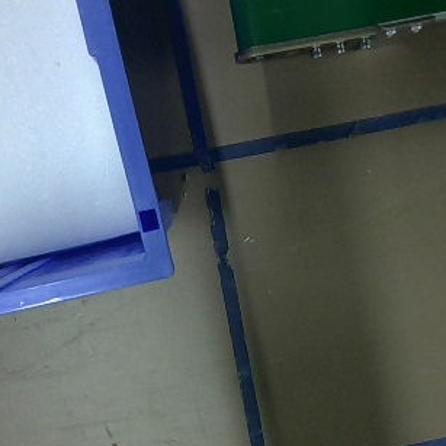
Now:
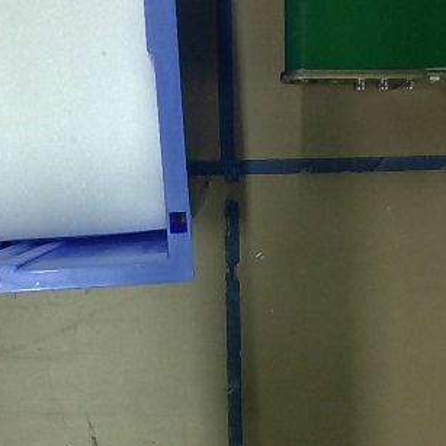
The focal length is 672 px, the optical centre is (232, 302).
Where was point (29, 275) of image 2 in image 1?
[13, 295]
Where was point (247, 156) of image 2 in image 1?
[219, 142]
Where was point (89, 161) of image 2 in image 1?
[62, 174]
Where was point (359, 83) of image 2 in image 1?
[315, 50]
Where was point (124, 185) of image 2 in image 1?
[100, 191]
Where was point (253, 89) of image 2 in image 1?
[213, 74]
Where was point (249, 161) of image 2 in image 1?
[222, 148]
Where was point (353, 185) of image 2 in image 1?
[330, 153]
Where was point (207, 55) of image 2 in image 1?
[161, 49]
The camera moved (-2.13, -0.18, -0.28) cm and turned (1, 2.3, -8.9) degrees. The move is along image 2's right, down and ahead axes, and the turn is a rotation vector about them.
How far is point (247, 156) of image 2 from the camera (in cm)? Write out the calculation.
In image 1: (219, 142)
Lens distortion: small
Corrected for the turn = (219, 142) rotated by (-1, -2.3, 8.9) degrees = (216, 152)
Disparity in x = 216 - 247 = -31 px
Pixels from centre = 216 - 232 = -16 px
Depth = (focal length * move right - pixels from centre * move ahead) / disparity = (672 * (-2.13) - (-16) * (-0.28)) / (-31) = (-1431.36 - 4.48) / (-31) = -1435.84 / (-31) = 46.3 cm
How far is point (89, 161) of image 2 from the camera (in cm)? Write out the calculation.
In image 1: (62, 174)
Lens distortion: small
Corrected for the turn = (62, 174) rotated by (-1, -2.3, 8.9) degrees = (55, 158)
Disparity in x = 55 - 89 = -34 px
Pixels from centre = 55 - 232 = -177 px
Depth = (focal length * move right - pixels from centre * move ahead) / disparity = (672 * (-2.13) - (-177) * (-0.28)) / (-34) = (-1431.36 - 49.56) / (-34) = -1480.92 / (-34) = 43.6 cm
